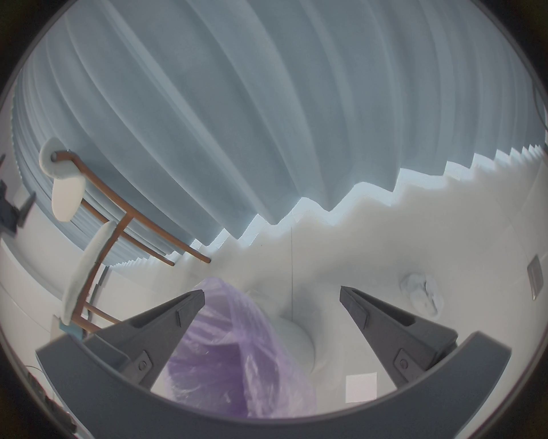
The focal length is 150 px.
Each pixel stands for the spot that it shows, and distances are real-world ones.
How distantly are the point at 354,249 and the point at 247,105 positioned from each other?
46.9 centimetres

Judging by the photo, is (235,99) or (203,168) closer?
(235,99)

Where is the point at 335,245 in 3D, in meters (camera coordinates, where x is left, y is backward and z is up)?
(-0.183, -0.412, -0.075)

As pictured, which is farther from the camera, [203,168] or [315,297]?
[203,168]

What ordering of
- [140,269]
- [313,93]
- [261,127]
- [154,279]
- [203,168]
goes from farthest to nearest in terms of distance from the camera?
1. [140,269]
2. [154,279]
3. [203,168]
4. [261,127]
5. [313,93]

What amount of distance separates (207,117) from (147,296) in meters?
1.08

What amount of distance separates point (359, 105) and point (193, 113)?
0.39 meters

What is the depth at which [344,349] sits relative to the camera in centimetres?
24.3

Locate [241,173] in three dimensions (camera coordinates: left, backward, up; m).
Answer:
(0.085, -0.379, 0.121)

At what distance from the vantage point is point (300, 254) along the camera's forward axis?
0.45m

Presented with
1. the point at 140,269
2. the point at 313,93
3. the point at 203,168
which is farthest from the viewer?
the point at 140,269

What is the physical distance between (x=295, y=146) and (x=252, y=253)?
39.0cm

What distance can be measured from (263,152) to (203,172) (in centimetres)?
20.1

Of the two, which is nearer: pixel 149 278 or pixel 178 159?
pixel 178 159

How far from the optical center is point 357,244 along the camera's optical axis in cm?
38.0

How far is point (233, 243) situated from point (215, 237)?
0.13 metres

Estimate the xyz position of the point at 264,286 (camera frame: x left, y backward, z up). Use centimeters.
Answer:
(2.7, -43.9, -20.9)

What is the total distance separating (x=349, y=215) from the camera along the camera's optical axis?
0.45 metres

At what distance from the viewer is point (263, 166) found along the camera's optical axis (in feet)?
1.33

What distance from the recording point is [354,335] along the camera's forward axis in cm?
25.3

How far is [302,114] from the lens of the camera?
260mm

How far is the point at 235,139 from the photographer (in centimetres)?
33.0

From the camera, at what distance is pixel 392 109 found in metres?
0.23
